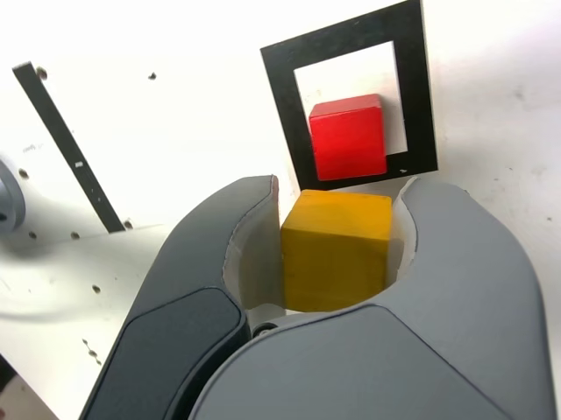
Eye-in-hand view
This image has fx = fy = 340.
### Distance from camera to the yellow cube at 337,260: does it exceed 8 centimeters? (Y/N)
Y

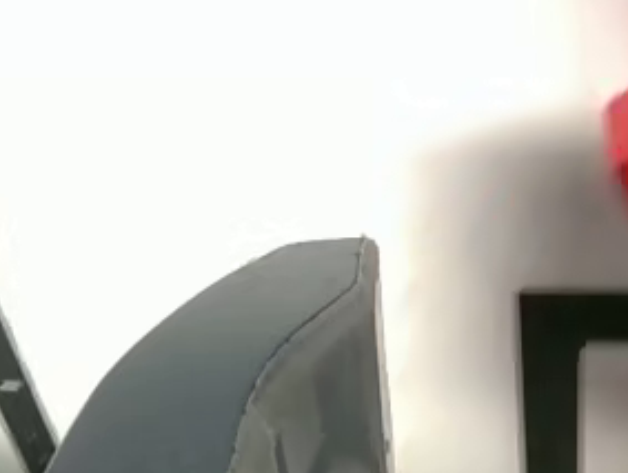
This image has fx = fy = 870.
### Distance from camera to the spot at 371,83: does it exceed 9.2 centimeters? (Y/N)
Y

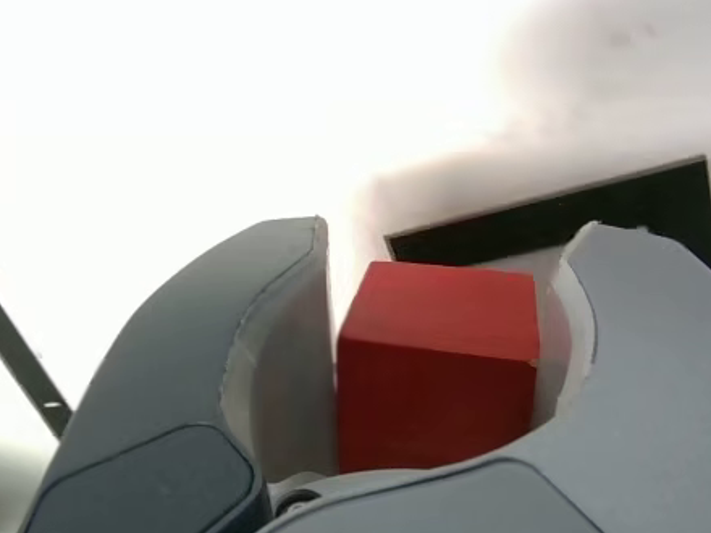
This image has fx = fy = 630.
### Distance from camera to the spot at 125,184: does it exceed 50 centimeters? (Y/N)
N

